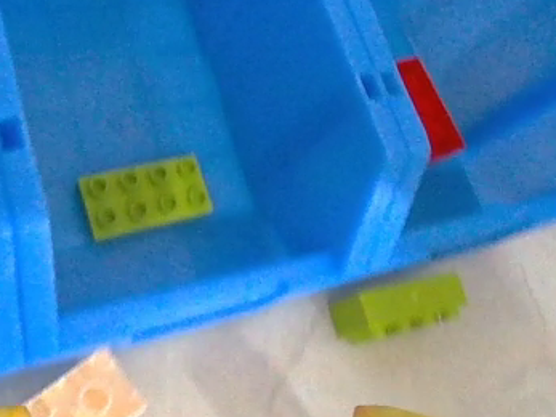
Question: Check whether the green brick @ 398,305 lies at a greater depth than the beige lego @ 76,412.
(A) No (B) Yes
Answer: (B)

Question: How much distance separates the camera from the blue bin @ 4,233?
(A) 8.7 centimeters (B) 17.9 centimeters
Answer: (B)

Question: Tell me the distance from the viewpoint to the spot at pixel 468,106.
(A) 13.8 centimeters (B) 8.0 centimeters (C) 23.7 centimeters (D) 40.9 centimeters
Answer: (D)

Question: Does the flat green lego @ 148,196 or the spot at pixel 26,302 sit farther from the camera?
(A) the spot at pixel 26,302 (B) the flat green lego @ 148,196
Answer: (B)

